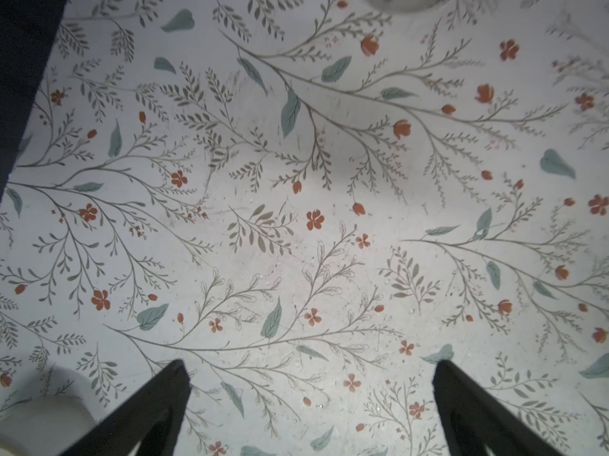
hey which is further back, the spot at column 363, row 244 or the spot at column 13, row 52
the spot at column 13, row 52

Depth to the spot at column 383, row 369, please. No need to be exact.
approx. 22 cm

How far away from the viewer does the spot at column 38, row 24 sit? No need to be exact.
approx. 26 cm

